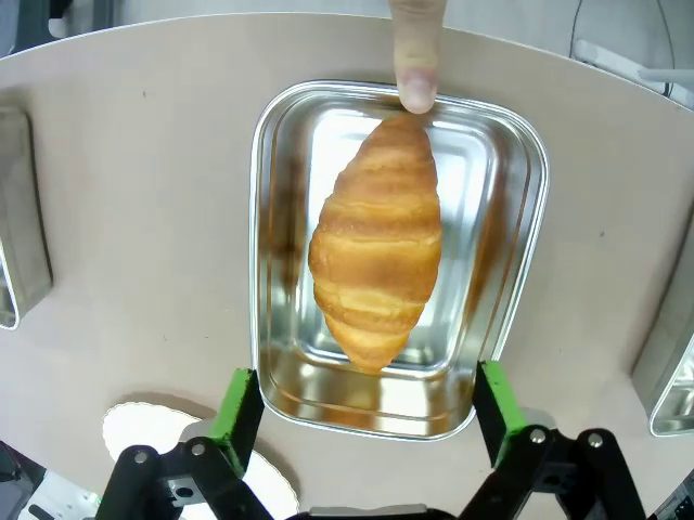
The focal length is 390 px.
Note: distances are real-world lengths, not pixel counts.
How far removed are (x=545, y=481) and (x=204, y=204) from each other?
0.741 feet

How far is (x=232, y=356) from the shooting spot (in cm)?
27.8

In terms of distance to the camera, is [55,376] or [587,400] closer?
[587,400]

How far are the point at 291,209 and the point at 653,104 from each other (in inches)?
9.01

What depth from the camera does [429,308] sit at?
0.237 metres

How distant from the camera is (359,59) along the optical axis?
0.185 m

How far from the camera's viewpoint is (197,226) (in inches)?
9.33

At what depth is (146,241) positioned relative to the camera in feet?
0.808

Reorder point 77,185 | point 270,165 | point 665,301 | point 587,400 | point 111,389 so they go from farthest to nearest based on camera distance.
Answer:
1. point 111,389
2. point 587,400
3. point 77,185
4. point 665,301
5. point 270,165

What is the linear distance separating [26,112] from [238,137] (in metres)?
0.194

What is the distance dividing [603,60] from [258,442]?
3.999ft

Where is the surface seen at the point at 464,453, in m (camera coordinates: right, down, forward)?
(0.098, 0.155, 0.294)

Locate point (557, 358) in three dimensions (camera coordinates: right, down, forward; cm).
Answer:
(14.9, 6.4, 24.5)

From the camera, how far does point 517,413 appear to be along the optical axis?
102 mm

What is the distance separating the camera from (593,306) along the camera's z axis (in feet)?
0.741

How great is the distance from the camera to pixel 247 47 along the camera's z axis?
187mm

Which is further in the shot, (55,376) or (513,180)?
(55,376)

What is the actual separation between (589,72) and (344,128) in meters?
0.144

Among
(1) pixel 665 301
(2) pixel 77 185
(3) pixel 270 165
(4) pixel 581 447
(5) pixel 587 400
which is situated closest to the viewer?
(4) pixel 581 447

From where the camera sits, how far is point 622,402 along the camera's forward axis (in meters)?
0.256

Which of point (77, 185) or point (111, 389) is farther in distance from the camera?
point (111, 389)

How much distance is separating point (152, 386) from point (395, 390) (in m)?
0.215

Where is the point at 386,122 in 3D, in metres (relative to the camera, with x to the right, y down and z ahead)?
(0.019, -0.071, 0.181)
